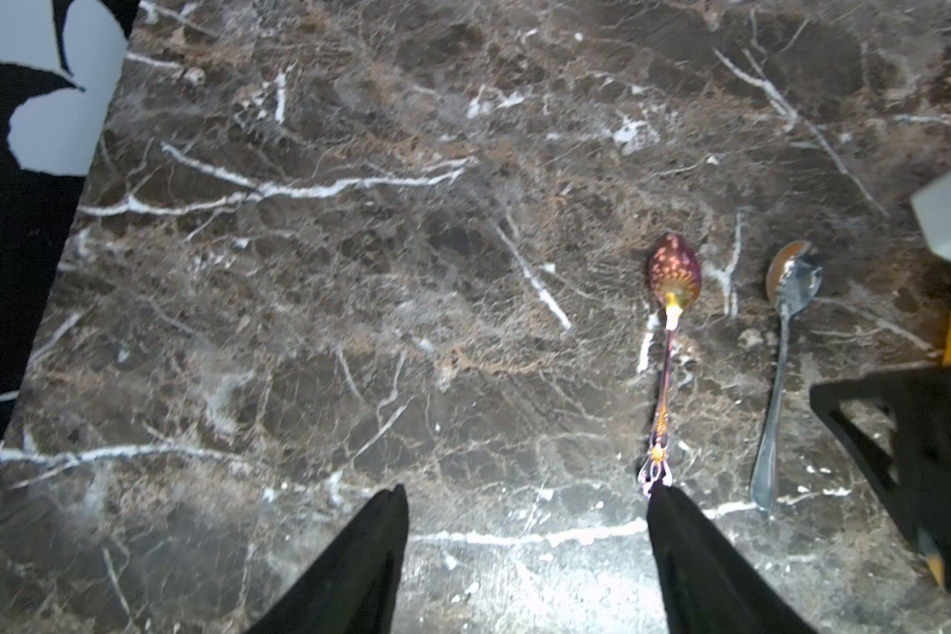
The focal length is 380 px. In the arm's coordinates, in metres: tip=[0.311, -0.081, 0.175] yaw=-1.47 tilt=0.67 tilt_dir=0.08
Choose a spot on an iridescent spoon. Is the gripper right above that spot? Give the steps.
Iridescent spoon: at (672, 262)
Spot straight below the gripper: (518, 419)
Gap right in the image ~ 0.105 m
Gap up in the image ~ 0.096 m
Image right, in the arm's axes = (cos(yaw), sin(yaw)) = (cos(-1.47), sin(-1.47)) = (0.101, -0.995)
Image up, in the arm's axes = (-sin(yaw), cos(yaw)) = (0.995, 0.101)
Move = gap right * image right + gap up * image up = 0.105 * (0.101, -0.995) + 0.096 * (0.995, 0.101) = (0.106, -0.095) m
New position = tip + move = (0.311, -0.081) + (0.106, -0.095) = (0.417, -0.176) m
Distance to move = sqrt(0.106**2 + (-0.095)**2) = 0.142 m
Lined up (within 0.02 m)? 0.142 >= 0.02, so no
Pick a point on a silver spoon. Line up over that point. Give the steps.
Silver spoon: at (793, 279)
Spot straight below the gripper: (518, 419)
Gap right in the image ~ 0.186 m
Gap up in the image ~ 0.085 m
Image right, in the arm's axes = (cos(yaw), sin(yaw)) = (cos(-1.47), sin(-1.47)) = (0.101, -0.995)
Image up, in the arm's axes = (-sin(yaw), cos(yaw)) = (0.995, 0.101)
Move = gap right * image right + gap up * image up = 0.186 * (0.101, -0.995) + 0.085 * (0.995, 0.101) = (0.103, -0.176) m
New position = tip + move = (0.311, -0.081) + (0.103, -0.176) = (0.414, -0.257) m
Distance to move = sqrt(0.103**2 + (-0.176)**2) = 0.204 m
Lined up already (within 0.02 m)? 0.204 >= 0.02, so no
